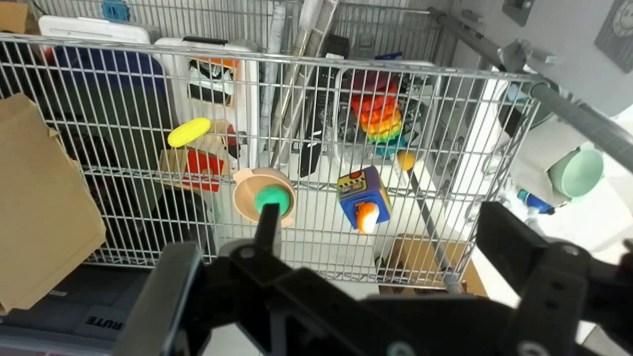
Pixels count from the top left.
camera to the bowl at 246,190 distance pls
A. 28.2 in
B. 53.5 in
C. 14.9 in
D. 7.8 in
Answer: A
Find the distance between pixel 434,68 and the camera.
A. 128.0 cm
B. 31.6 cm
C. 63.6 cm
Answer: C
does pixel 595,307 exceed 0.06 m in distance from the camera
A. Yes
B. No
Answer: A
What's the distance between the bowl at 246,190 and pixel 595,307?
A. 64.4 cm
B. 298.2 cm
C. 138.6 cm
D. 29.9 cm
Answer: A
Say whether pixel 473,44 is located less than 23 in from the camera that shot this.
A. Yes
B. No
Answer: B
